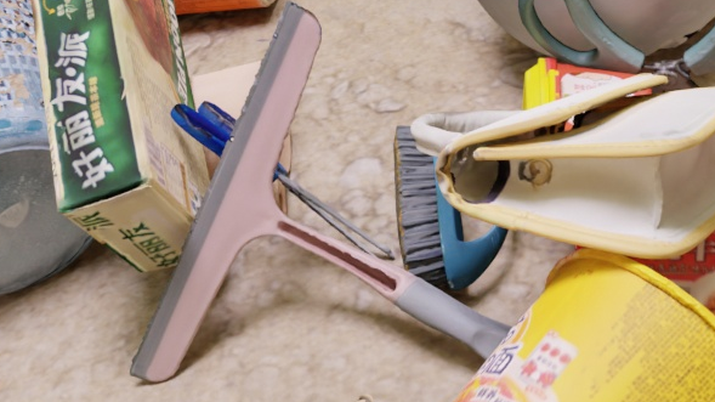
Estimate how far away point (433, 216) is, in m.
0.678
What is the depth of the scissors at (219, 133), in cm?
70.0
